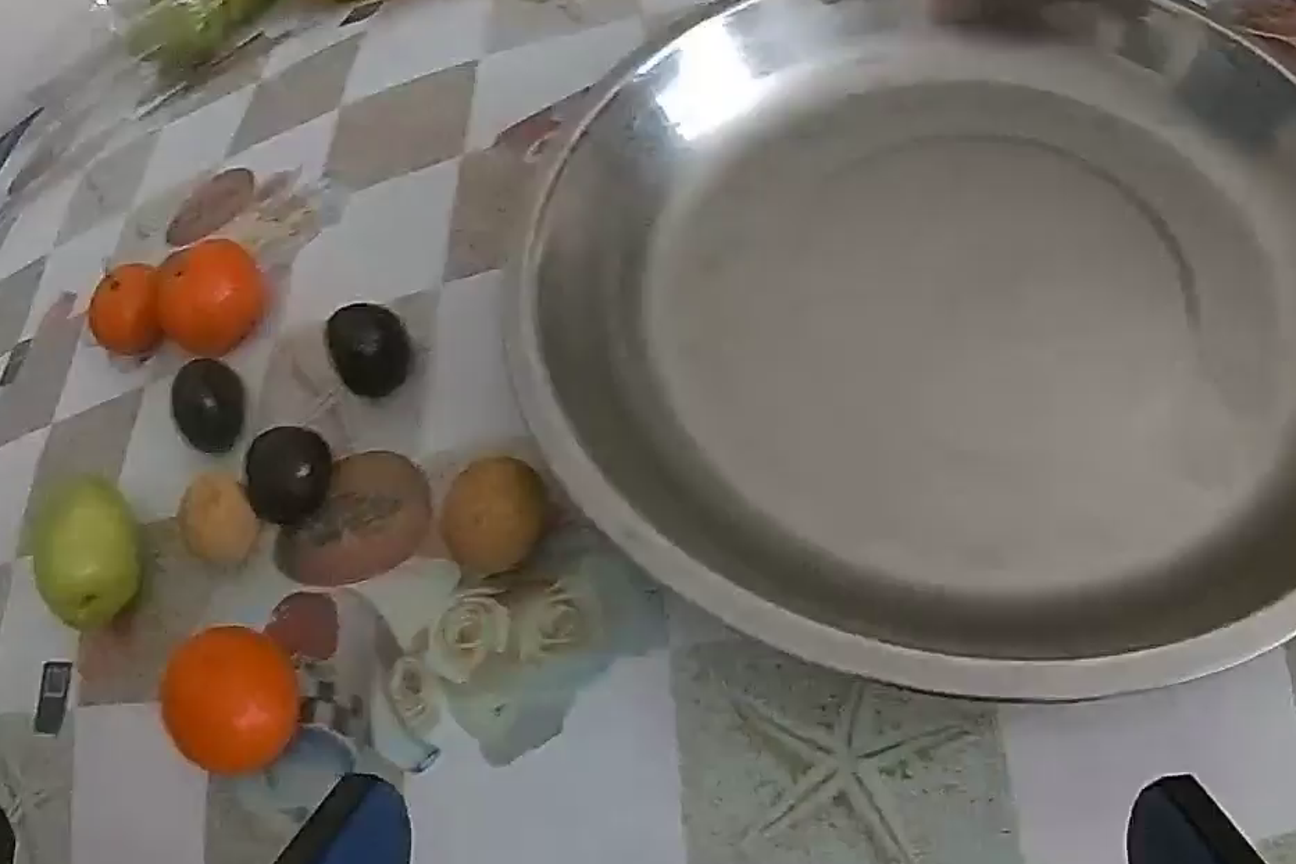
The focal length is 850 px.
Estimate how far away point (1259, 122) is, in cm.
20.0
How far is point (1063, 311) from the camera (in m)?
0.205
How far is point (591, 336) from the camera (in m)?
0.202
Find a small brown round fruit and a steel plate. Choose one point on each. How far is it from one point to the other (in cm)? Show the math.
Small brown round fruit: pixel (500, 502), depth ≈ 18.4 cm
Steel plate: pixel (963, 320), depth ≈ 20.8 cm
Gap across the image ≈ 11.9 cm
Depth gap = 20.8 - 18.4 = 2.4 cm
Straight-line distance = √(gap across the image² + depth gap²) = √(11.9² + 2.4²) = 12.1 cm
